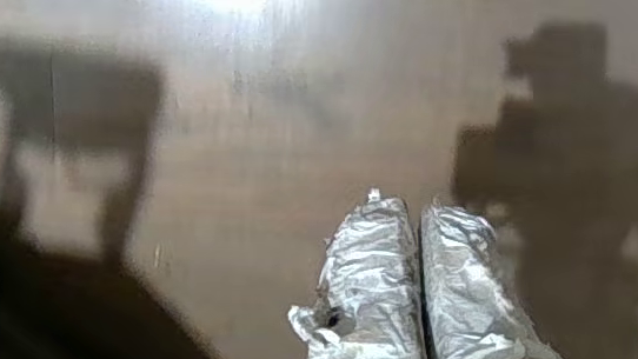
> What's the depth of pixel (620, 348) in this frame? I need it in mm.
653 millimeters
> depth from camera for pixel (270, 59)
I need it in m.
0.605 meters
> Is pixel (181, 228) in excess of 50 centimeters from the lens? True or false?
True
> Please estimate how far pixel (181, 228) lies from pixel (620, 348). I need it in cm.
40.0 centimeters
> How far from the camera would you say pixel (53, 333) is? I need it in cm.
68.5 centimeters
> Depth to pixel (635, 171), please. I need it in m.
0.607 meters
